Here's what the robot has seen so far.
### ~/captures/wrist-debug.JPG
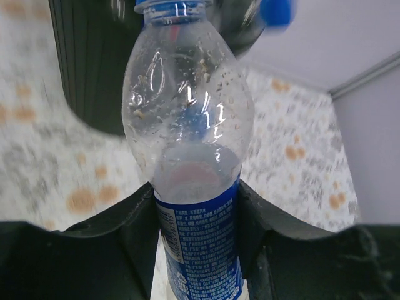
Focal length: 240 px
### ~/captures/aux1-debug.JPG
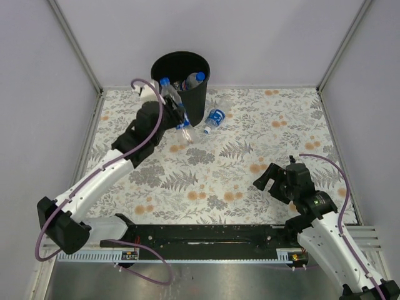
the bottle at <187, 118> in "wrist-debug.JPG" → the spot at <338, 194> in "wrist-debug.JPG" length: 702 millimetres
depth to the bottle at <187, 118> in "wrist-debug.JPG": 99 millimetres
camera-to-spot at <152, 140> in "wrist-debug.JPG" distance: 104 millimetres
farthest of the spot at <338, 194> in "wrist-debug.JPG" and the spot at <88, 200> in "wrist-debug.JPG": the spot at <338, 194> in "wrist-debug.JPG"
